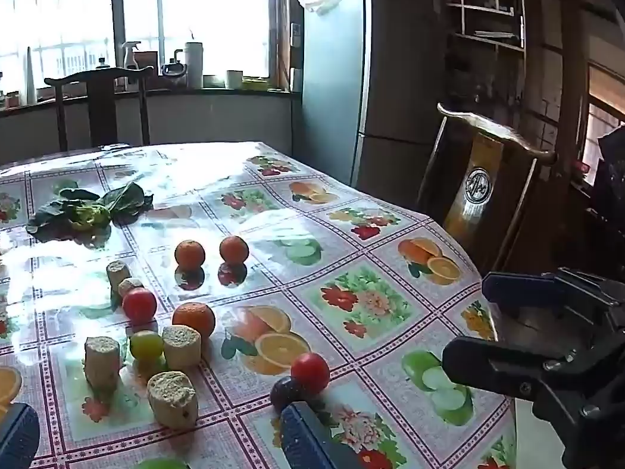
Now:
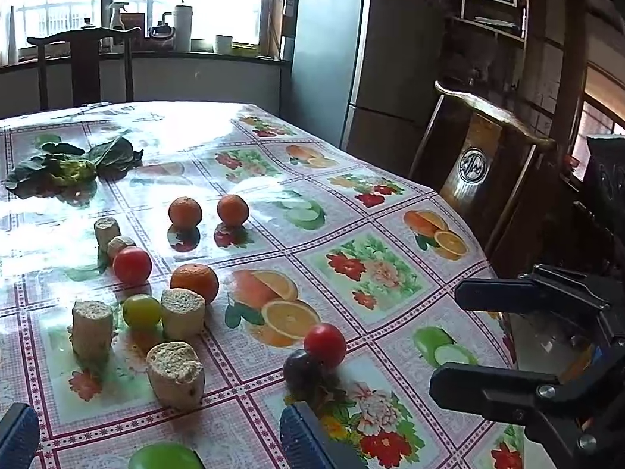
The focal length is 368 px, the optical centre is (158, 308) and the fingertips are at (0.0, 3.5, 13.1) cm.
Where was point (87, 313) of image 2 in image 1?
[97, 347]
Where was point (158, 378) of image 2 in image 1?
[156, 402]
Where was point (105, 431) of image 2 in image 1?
[111, 447]
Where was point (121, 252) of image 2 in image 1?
[130, 293]
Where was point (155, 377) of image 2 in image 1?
[154, 401]
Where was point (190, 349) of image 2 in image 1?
[184, 377]
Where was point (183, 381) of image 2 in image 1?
[177, 404]
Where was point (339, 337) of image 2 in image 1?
[323, 365]
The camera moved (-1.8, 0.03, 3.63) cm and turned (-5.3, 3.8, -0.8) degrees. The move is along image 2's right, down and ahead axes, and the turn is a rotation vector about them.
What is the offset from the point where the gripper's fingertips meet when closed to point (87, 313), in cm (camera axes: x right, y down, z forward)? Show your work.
In image 1: (97, 347)
Lens distortion: small
Without the rotation = (97, 347) rotated by (5.3, -3.8, 0.8) degrees = (72, 312)
Disparity in x = 72 − 87 = -15 px
Pixels from centre = 72 − 158 = -86 px
Depth = (focal length × move right − pixels from centre × move ahead) ÷ disparity = (368 × (-1.8) − (-86) × 3.63) ÷ (-15) = (-662.4 − (-312.18)) ÷ (-15) = -350.22 ÷ (-15) = 23.3 cm
Right of the camera = (x − centre x) × depth ÷ focal length = (87 − 158) × 23.3 ÷ 368 = -4.5 cm
Down from the camera = (y − centre y) × depth ÷ focal length = (313 − 308) × 23.3 ÷ 368 = 0.3 cm
Offset = (right, down, depth) − fingertips = (-4.5, 0.3, 23.3) − (0.0, 3.5, 13.1) = (-4.5, -3.2, 10.2) cm
If I closed now, would that point be between the fingertips? no
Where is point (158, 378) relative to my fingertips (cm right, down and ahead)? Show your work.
In image 1: (156, 402)
Lens distortion: small
Without the rotation = (156, 402) rotated by (5.3, -3.8, 0.8) degrees = (131, 366)
Disparity in x = 131 − 158 = -27 px
Pixels from centre = 131 − 158 = -27 px
Depth = (focal length × move right − pixels from centre × move ahead) ÷ disparity = (368 × (-1.8) − (-27) × 3.63) ÷ (-27) = (-662.4 − (-98.01)) ÷ (-27) = -564.39 ÷ (-27) = 20.9 cm
Right of the camera = (x − centre x) × depth ÷ focal length = (158 − 158) × 20.9 ÷ 368 = 0.0 cm
Down from the camera = (y − centre y) × depth ÷ focal length = (378 − 308) × 20.9 ÷ 368 = 4.0 cm
Offset = (right, down, depth) − fingertips = (0.0, 4.0, 20.9) − (0.0, 3.5, 13.1) = (0.0, 0.5, 7.8) cm
If I closed now, would that point be between the fingertips? no
